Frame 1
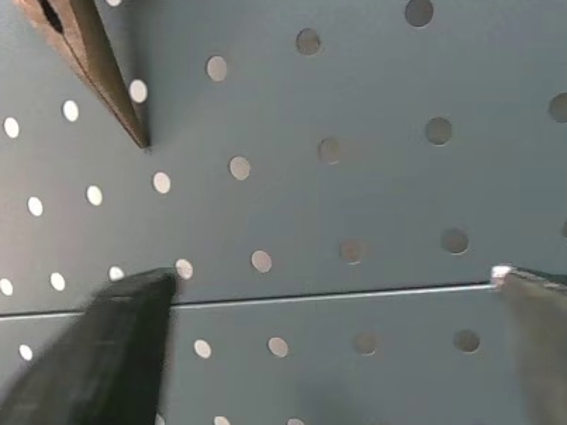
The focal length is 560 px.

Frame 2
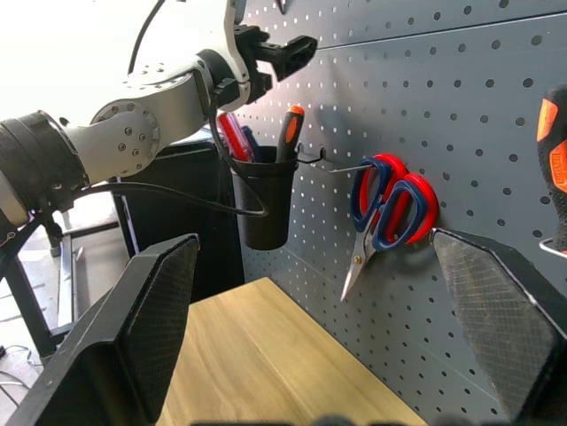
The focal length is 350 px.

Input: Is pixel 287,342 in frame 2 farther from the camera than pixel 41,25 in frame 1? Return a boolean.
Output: True
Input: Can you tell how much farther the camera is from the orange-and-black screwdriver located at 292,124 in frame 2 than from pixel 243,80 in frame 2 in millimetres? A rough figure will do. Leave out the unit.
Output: 76
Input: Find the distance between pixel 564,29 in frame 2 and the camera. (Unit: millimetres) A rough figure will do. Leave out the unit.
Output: 196
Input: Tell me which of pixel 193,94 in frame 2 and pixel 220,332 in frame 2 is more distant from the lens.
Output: pixel 220,332 in frame 2
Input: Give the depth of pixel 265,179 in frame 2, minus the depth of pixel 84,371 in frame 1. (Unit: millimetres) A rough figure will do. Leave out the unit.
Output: 321
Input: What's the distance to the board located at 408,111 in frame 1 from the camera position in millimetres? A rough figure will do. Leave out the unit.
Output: 128
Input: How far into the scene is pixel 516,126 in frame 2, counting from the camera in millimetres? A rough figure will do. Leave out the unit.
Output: 229
